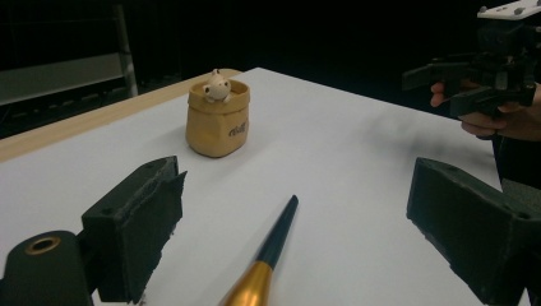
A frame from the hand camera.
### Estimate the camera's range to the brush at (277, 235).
24.0cm

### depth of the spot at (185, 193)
29.2cm

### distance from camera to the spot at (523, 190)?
127.9cm

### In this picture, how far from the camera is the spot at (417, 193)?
9.4cm

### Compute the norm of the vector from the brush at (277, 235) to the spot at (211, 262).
5.9cm

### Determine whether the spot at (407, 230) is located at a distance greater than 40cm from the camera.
no

